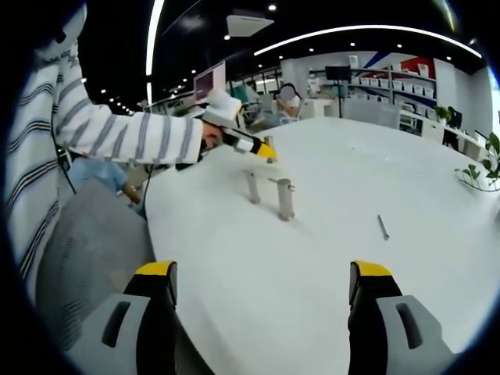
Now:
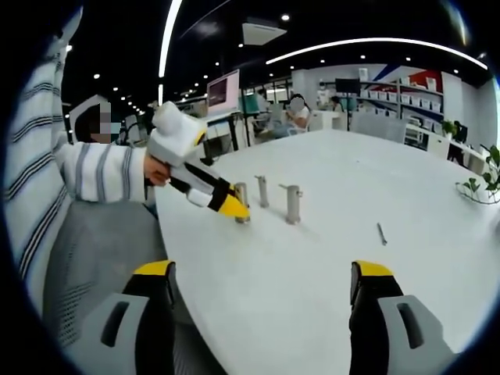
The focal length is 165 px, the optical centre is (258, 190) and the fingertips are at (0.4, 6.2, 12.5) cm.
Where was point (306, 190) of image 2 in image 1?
[298, 183]
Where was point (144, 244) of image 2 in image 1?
[133, 248]
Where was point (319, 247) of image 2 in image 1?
[315, 244]
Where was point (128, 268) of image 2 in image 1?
[122, 272]
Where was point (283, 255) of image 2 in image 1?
[277, 255]
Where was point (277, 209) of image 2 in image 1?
[269, 205]
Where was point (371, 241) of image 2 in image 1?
[371, 235]
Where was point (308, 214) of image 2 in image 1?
[301, 208]
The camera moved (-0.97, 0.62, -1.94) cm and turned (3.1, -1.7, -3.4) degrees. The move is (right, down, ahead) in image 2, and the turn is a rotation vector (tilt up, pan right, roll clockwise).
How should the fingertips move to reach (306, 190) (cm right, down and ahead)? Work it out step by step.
In image 1: (298, 183)
Lens distortion: small
Corrected for the turn = (298, 183) rotated by (-3.1, 1.7, 3.4) degrees = (303, 194)
Disparity in y = 194 − 190 = 4 px, too small to triangulate
Depth ≈ 36.0 cm
Right of the camera ≈ 10.7 cm
Down from the camera ≈ 0.0 cm
From the fingertips = (right, down, depth) − fingertips = (10.7, 0.0, 36.0) − (0.4, 6.2, 12.5) = (10.3, -6.2, 23.5) cm
Between the fingers? no
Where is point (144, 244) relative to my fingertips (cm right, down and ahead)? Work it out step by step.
In image 1: (133, 248)
Lens distortion: too large to triangulate
Depth ≈ 23.7 cm
Right of the camera ≈ -21.0 cm
Down from the camera ≈ 9.9 cm
From the fingertips = (right, down, depth) − fingertips = (-21.0, 9.9, 23.7) − (0.4, 6.2, 12.5) = (-21.4, 3.7, 11.2) cm
Between the fingers? no
